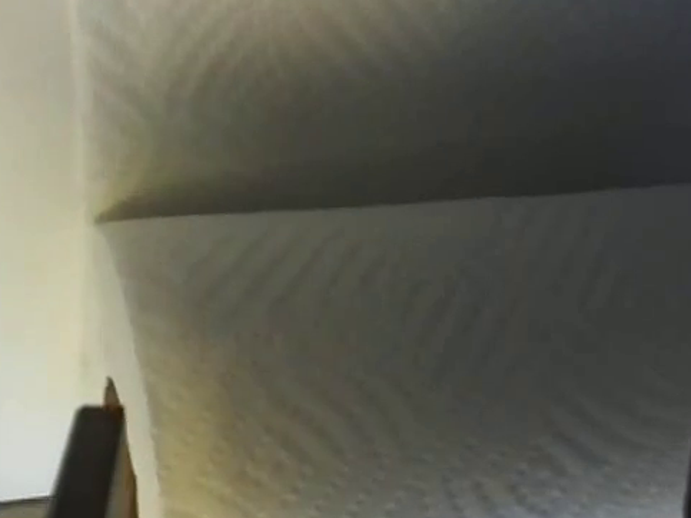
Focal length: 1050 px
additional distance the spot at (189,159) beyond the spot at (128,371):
4.1 centimetres.
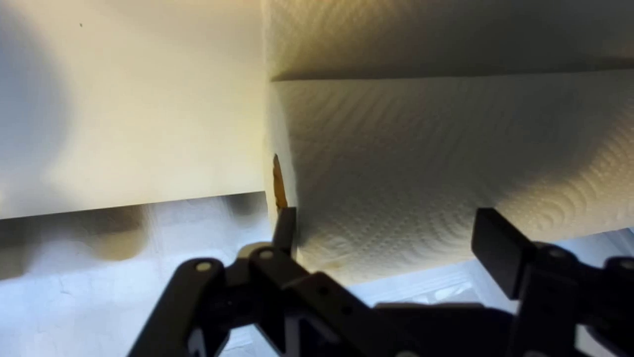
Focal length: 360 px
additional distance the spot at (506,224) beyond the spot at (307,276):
4.0 centimetres.
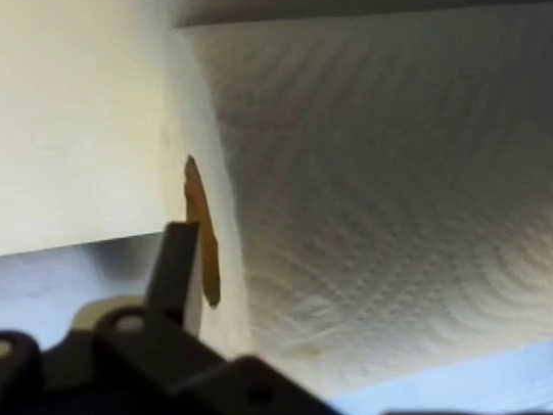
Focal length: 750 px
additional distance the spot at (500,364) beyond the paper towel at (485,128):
14.2 centimetres.
